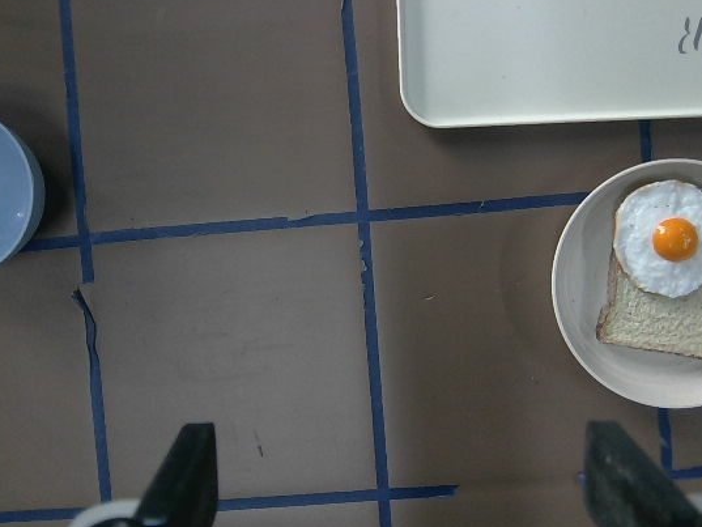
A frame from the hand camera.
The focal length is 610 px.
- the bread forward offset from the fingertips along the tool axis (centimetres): 32.6
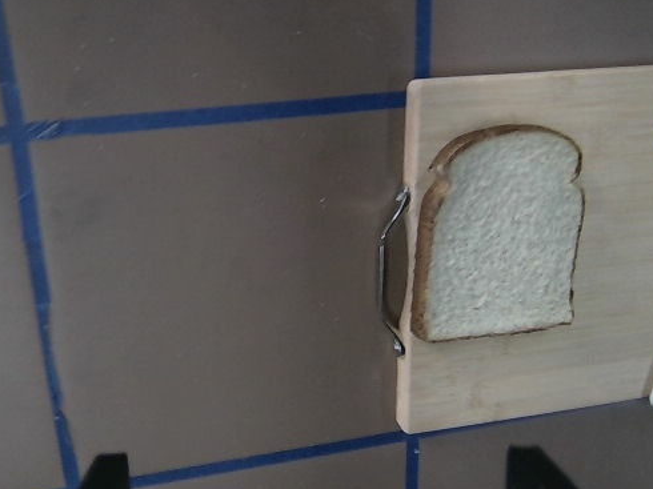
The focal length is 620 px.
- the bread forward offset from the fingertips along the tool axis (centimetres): 22.8
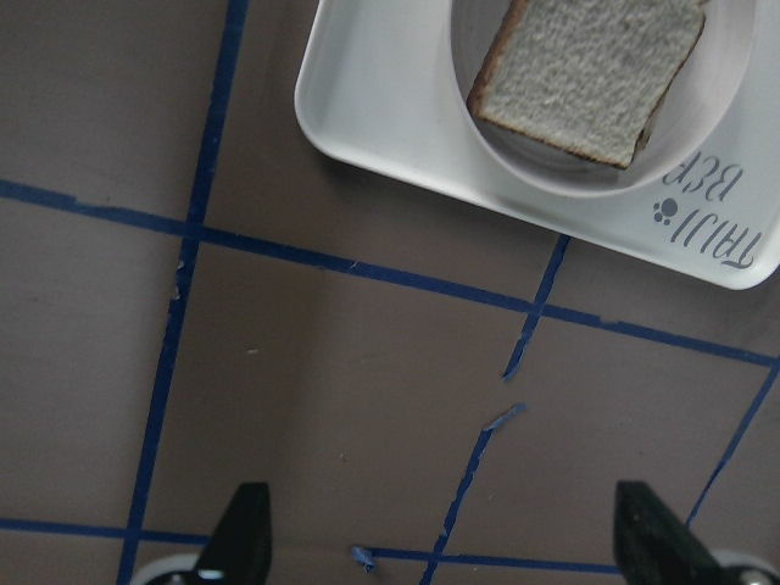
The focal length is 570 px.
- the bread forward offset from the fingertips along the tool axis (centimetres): 18.5
